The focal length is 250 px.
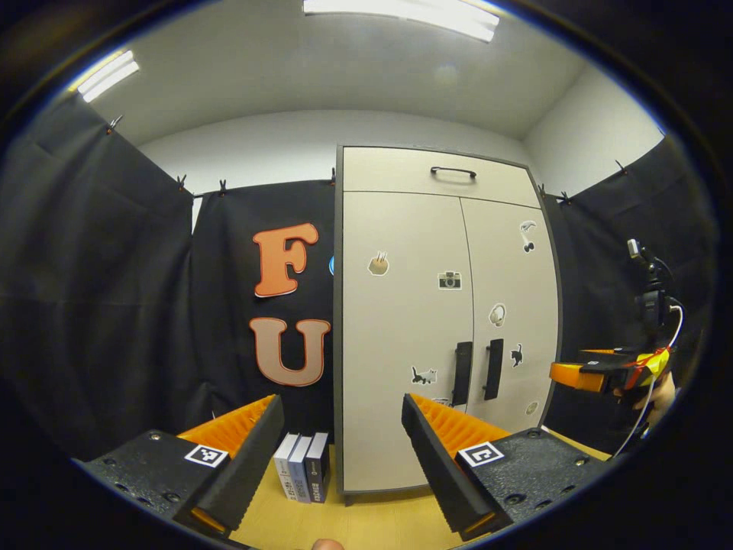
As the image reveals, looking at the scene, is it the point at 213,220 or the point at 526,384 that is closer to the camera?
the point at 526,384

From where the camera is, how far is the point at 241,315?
2.845 feet

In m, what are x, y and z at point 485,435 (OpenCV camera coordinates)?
(0.057, 0.082, 0.078)

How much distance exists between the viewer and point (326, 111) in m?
1.641

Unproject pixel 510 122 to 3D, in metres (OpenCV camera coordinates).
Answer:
(1.633, -1.884, 1.817)

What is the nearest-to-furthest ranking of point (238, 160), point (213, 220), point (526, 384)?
1. point (526, 384)
2. point (213, 220)
3. point (238, 160)

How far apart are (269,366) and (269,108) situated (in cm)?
232.6

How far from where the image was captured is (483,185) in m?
0.524

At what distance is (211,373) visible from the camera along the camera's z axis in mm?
777

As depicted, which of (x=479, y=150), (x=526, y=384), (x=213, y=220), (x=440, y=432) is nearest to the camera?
(x=440, y=432)

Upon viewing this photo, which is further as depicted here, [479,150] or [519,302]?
[479,150]

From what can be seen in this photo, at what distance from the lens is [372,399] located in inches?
15.87

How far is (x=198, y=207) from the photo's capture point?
92.7 cm

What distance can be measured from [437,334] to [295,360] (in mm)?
618

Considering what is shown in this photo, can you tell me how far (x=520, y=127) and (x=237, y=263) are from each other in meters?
3.118

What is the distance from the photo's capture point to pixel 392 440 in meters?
0.391

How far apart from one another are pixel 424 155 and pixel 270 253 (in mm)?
698

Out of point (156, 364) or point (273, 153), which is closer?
point (156, 364)

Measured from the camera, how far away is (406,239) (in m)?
0.471

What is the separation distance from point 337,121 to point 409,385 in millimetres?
2084

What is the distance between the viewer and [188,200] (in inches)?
33.68

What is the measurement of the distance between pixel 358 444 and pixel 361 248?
451mm

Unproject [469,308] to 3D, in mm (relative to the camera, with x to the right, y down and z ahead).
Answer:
(205, 75, 450)
